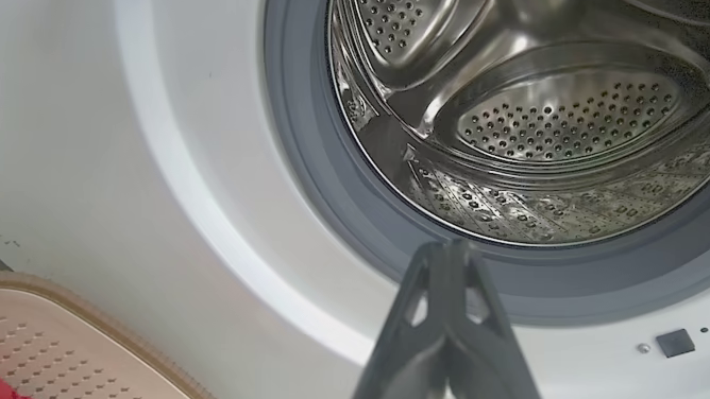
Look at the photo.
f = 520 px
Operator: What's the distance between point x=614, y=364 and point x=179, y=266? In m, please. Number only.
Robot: 0.347
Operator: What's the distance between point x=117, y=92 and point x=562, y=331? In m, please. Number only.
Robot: 0.347
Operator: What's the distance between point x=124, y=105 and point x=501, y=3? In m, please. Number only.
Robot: 0.447
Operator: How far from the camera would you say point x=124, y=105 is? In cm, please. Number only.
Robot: 36.3
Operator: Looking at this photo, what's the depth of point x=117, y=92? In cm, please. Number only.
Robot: 36.0
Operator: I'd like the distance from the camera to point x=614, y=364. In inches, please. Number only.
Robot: 14.8
